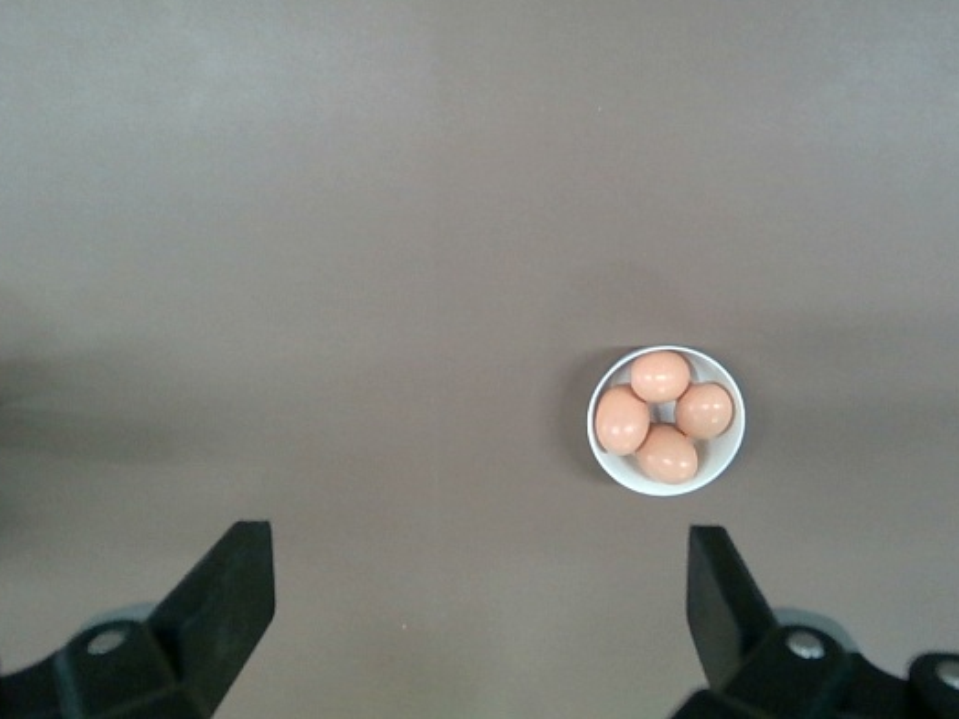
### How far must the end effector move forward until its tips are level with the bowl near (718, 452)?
370 mm

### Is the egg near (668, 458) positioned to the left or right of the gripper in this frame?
right

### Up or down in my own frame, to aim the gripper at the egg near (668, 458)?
down

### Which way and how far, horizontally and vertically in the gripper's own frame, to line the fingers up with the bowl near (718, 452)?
right: 157 mm and down: 115 mm

